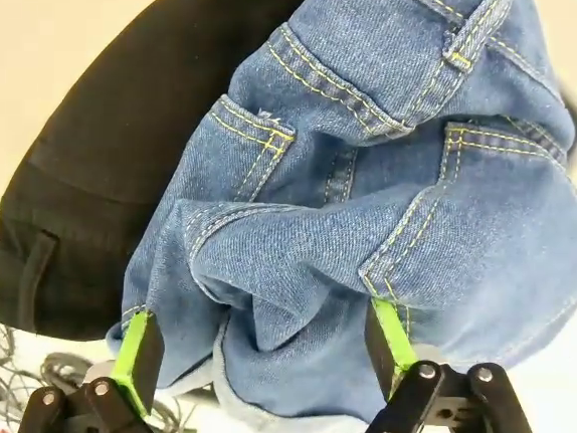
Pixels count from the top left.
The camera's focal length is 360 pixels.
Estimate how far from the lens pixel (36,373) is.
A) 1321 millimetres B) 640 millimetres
B)

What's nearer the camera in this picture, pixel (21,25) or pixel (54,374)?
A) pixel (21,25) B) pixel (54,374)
A)

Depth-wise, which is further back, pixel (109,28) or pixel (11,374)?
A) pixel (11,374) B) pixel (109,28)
A)

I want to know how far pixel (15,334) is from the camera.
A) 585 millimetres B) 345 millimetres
A)

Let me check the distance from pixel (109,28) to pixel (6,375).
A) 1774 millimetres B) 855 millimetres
B)

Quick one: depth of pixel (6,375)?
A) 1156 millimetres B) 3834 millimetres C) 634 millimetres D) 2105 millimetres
C)

